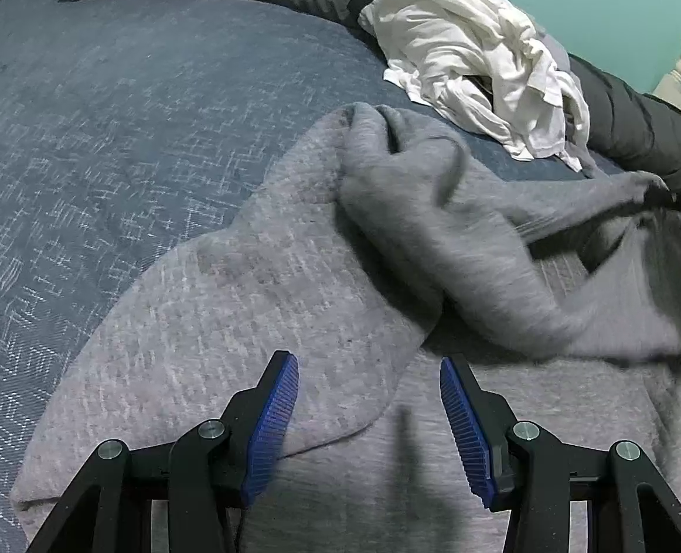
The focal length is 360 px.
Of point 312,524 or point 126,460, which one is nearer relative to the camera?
point 126,460

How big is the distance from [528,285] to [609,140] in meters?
0.836

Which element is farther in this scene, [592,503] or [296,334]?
[296,334]

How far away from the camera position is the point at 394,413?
0.534 feet

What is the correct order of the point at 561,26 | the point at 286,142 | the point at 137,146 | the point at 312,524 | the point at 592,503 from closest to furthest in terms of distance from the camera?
the point at 592,503, the point at 312,524, the point at 137,146, the point at 286,142, the point at 561,26

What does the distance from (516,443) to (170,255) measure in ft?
0.518

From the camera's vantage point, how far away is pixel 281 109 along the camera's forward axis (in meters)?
0.310

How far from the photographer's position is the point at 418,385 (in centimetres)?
17.6

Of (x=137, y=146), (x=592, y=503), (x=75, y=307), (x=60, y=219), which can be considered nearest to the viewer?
(x=592, y=503)

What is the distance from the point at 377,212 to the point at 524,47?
1.392 ft

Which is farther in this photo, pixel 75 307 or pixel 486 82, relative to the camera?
pixel 486 82

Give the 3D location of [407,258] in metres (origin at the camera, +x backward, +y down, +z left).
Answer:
(-0.158, -0.008, -0.030)

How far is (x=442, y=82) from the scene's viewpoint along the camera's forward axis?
43.1 centimetres

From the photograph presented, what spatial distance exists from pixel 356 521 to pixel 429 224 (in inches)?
5.08

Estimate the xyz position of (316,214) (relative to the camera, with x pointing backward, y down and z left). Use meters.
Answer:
(-0.169, -0.029, 0.012)

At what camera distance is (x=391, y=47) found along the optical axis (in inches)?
19.14

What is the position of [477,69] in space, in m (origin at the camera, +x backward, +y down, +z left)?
(-0.421, -0.292, -0.188)

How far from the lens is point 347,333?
15.0 centimetres

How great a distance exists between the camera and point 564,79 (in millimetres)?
420

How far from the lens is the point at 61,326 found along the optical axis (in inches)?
5.29

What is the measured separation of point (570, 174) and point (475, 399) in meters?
0.592

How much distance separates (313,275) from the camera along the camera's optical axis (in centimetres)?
15.6

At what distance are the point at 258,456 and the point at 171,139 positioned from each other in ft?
0.792
